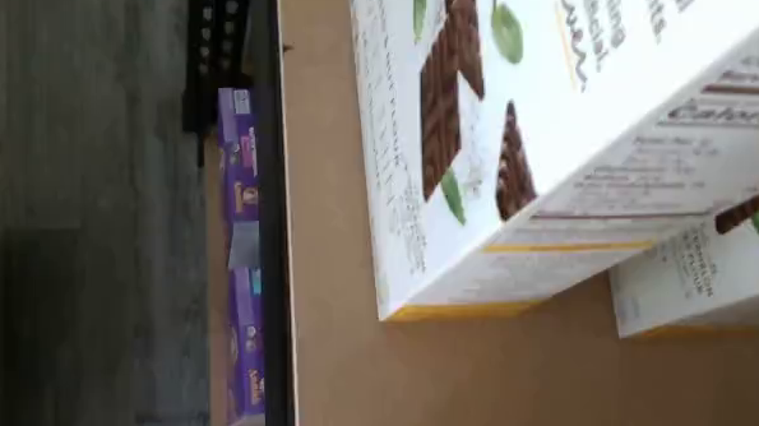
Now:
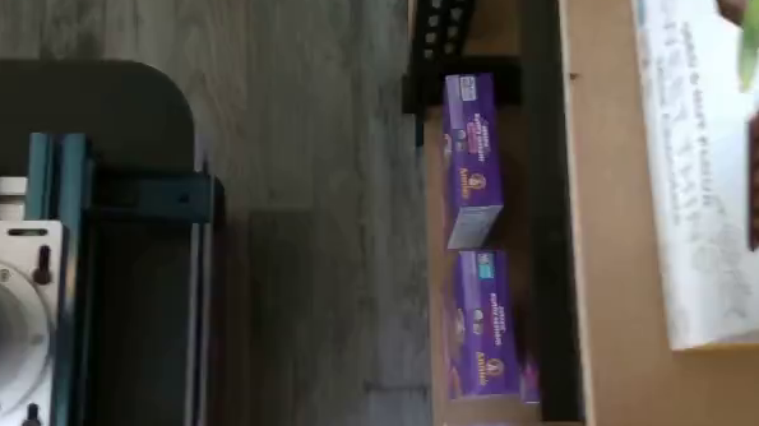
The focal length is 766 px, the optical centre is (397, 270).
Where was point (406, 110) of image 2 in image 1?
[186, 128]
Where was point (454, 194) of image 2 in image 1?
[229, 209]
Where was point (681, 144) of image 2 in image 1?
[380, 110]
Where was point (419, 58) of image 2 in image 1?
[194, 71]
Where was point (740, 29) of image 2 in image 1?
out of view
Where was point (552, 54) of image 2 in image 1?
[272, 29]
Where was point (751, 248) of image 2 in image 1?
[425, 197]
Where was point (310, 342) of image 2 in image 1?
[75, 373]
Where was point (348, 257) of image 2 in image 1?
[121, 279]
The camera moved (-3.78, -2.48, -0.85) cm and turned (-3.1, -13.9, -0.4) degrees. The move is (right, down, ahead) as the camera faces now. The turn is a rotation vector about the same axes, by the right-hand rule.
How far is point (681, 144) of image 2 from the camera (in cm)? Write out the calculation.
In image 1: (380, 110)
Lens distortion: small
With the camera's turn undone = (380, 110) rotated by (3.1, 13.9, 0.4) degrees = (571, 62)
Parallax in x = 571 − 681 = -110 px
Pixels from centre = 571 − 397 = 174 px
Depth = (focal length × move right − pixels from centre × move ahead) ÷ parallax = (766 × (-3.78) − 174 × (-0.85)) ÷ (-110) = (-2895.48 − (-147.9)) ÷ (-110) = -2747.58 ÷ (-110) = 25.0 cm
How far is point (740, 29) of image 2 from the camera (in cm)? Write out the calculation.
In image 1: out of view, so can't triangulate
Depth ≈ 21.0 cm
